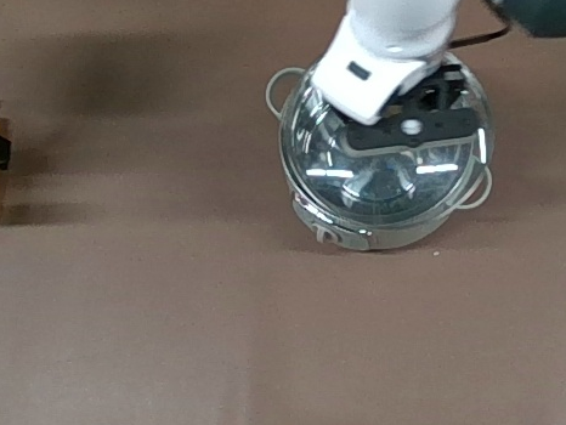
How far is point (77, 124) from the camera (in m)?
1.143
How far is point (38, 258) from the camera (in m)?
1.077
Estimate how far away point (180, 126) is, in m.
1.140
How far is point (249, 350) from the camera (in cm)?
102.3
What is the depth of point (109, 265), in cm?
106.9
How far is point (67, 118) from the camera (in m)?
1.153
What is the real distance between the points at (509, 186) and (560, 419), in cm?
30.4
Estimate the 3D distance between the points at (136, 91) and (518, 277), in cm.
59.6
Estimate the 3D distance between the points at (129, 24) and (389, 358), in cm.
61.8
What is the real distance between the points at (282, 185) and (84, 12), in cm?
41.2
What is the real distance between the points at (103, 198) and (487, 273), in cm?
53.2
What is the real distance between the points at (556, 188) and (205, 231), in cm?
48.1
